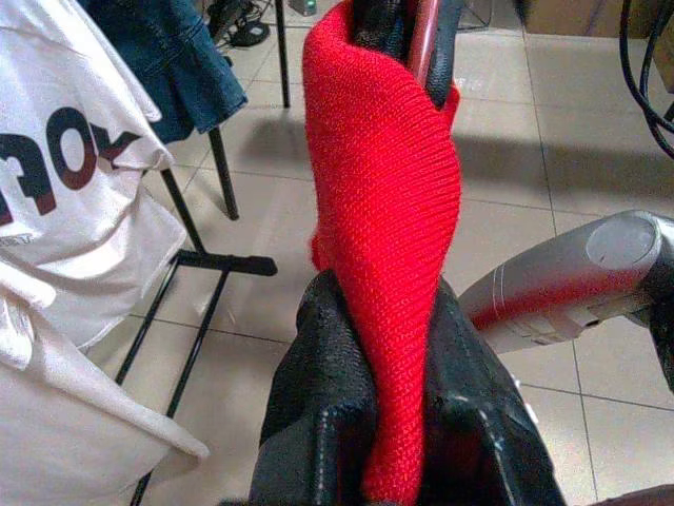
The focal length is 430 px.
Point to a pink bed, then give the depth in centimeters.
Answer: This image doesn't seem to have a pink bed in it.
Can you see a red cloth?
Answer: Yes
